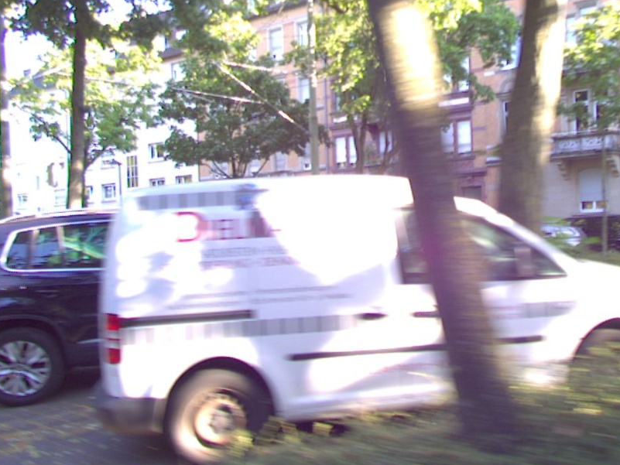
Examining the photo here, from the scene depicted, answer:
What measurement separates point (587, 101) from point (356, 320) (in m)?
34.1

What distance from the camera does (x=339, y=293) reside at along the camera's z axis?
490 centimetres

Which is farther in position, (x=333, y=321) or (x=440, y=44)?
(x=333, y=321)

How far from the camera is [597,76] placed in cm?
3525

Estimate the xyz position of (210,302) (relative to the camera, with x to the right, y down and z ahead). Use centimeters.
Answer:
(-60, 41, 485)

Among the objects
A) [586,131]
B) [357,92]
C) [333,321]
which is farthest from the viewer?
[586,131]

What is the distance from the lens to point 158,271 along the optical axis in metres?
4.85

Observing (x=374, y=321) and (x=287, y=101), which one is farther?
(x=287, y=101)

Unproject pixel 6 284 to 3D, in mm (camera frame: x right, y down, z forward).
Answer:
(-2634, 445, 7127)

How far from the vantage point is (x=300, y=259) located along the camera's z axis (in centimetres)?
491

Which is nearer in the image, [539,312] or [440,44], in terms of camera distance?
[440,44]

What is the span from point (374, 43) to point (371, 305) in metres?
2.09

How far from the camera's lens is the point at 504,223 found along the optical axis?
5154mm

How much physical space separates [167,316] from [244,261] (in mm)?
561

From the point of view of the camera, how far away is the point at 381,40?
3.22 metres

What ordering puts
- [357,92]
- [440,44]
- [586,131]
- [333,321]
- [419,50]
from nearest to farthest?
[419,50] < [440,44] < [333,321] < [357,92] < [586,131]

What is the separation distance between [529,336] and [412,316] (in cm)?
81

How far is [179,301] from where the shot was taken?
4.84 metres

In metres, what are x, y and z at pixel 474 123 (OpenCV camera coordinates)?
(8.76, -5.68, 40.49)

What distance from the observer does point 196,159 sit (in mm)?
34141

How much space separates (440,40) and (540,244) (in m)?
3.15

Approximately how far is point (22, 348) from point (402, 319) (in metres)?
3.94

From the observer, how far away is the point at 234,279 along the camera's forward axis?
487 centimetres
